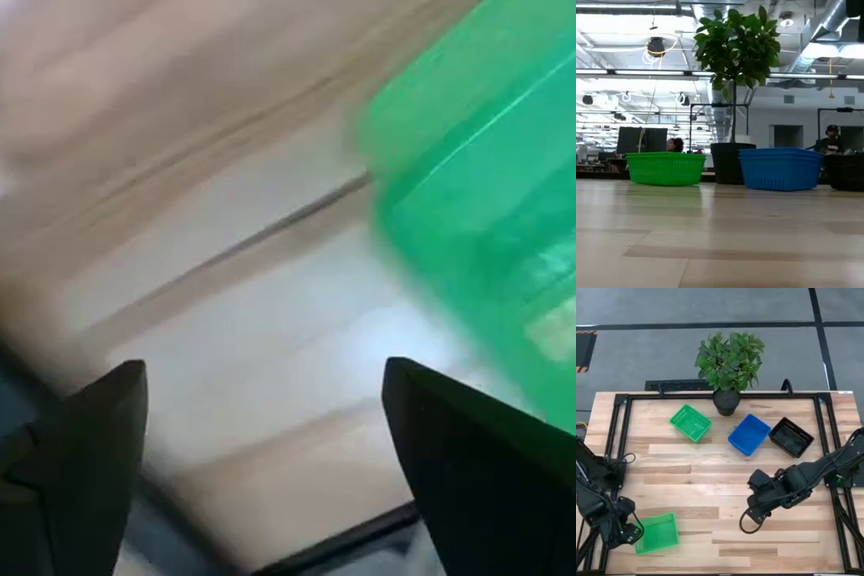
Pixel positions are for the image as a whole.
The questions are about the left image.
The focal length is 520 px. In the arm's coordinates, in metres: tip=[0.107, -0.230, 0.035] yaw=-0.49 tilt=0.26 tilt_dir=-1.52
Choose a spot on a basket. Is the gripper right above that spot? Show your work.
Basket: at (565, 240)
Where the gripper would land: (226, 258)
Gap right in the picture ≈ 0.106 m
Gap up in the picture ≈ 0.000 m
Picture right, in the arm's axes = (cos(yaw), sin(yaw)) = (cos(-0.49), sin(-0.49)) = (0.882, -0.471)
Picture up, in the arm's axes = (-sin(yaw), cos(yaw)) = (0.471, 0.882)
Move = gap right × picture right + gap up × picture up = 0.106 × (0.882, -0.471) + 0.000 × (0.471, 0.882) = (0.093, -0.050) m
New position = tip + move = (0.107, -0.230) + (0.093, -0.050) = (0.200, -0.280) m
Length of the move = √(0.093² + (-0.050)²) = 0.106 m
Lined up (within 0.02 m)? 0.106 ≥ 0.02, so no
